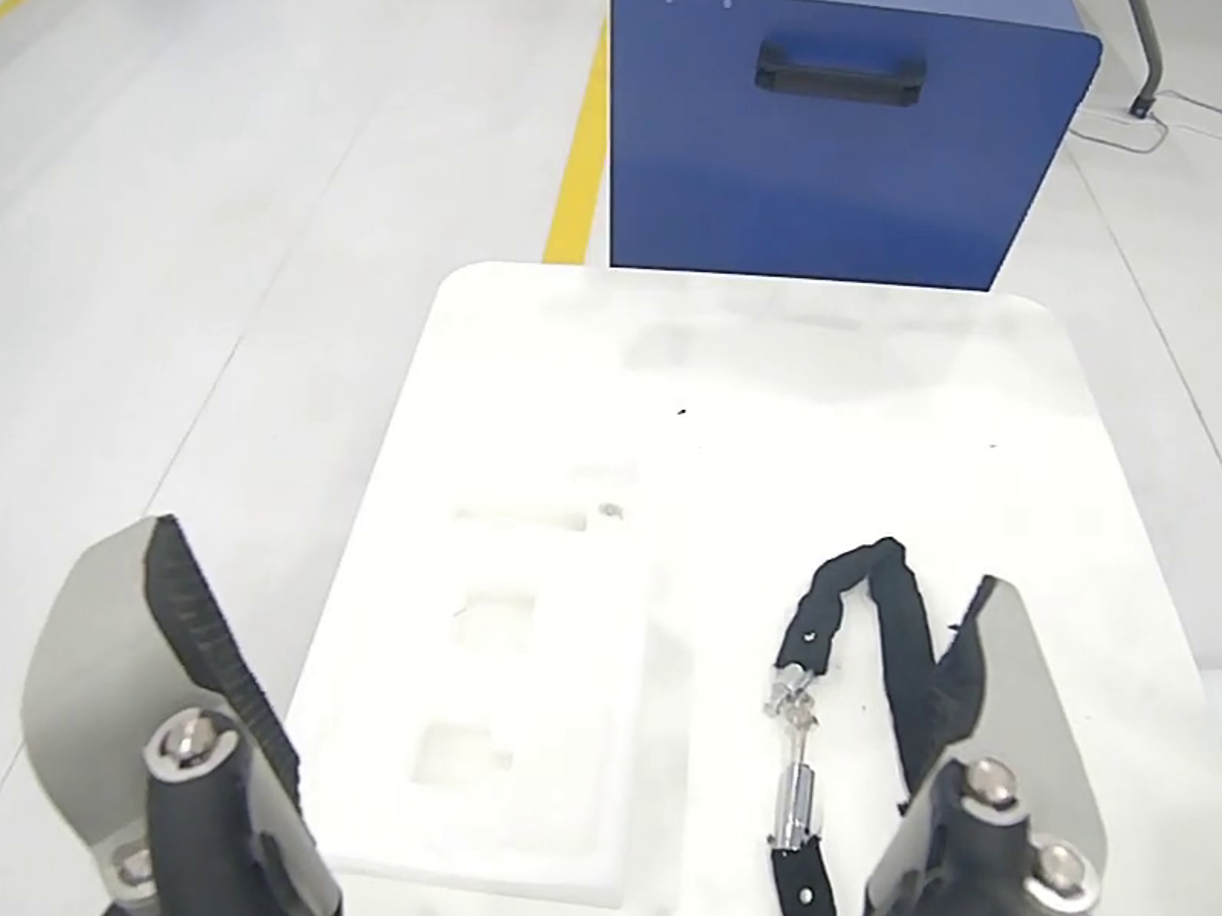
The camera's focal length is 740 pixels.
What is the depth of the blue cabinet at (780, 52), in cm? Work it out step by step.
True size ≈ 40.7 cm
Edges: (611, 41), (1093, 73)
Size in pixels = √((1093 − 611)² + (73 − 41)²) = 483 px
Distance from the camera = focal length × true size / size in pixels = 740 × 40.7 / 483 = 62.4 cm
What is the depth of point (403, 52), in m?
2.30
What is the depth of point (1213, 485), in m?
1.35
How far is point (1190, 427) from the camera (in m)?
1.43
